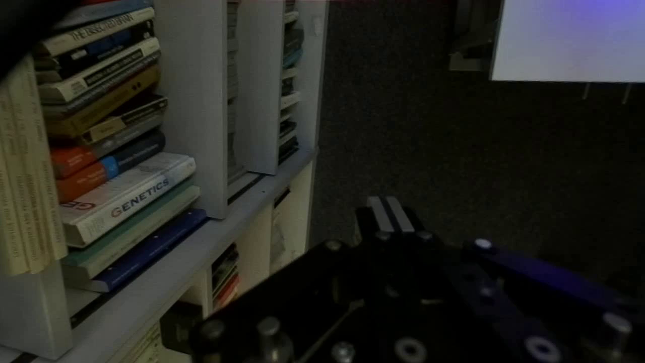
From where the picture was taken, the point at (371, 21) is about 1293 millimetres away.
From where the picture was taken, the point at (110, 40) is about 560 millimetres away.
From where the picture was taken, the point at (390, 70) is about 1330 millimetres away.
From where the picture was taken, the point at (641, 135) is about 1204 millimetres away.
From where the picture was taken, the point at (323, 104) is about 1427 millimetres away.
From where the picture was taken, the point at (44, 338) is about 386 millimetres away.
